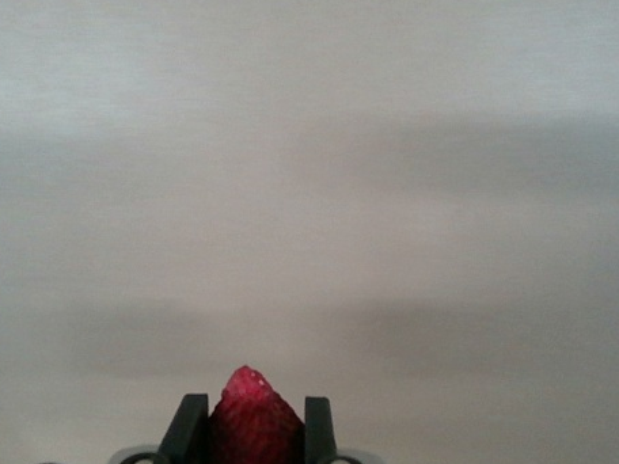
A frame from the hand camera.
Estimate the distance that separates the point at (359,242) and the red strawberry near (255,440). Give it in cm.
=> It's about 12.1 cm.
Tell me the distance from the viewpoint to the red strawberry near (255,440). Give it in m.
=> It's 0.138 m away.
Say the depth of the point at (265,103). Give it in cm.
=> The depth is 22.8 cm.
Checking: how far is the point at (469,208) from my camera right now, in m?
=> 0.237 m from the camera.
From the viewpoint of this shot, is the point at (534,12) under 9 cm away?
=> No.
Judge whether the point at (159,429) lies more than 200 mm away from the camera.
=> Yes.
